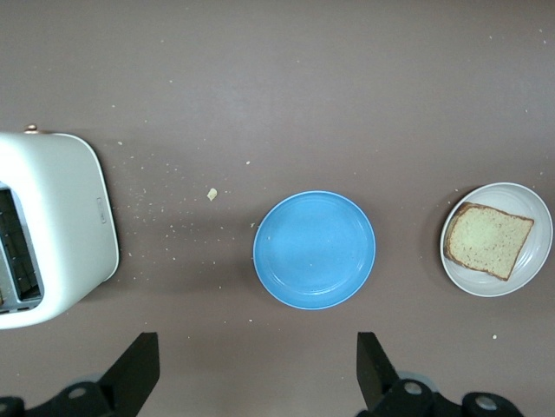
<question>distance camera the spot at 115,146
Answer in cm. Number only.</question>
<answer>51.0</answer>
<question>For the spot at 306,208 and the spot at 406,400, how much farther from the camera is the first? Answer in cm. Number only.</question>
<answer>44.5</answer>
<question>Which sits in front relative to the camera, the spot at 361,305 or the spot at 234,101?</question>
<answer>spot at 234,101</answer>
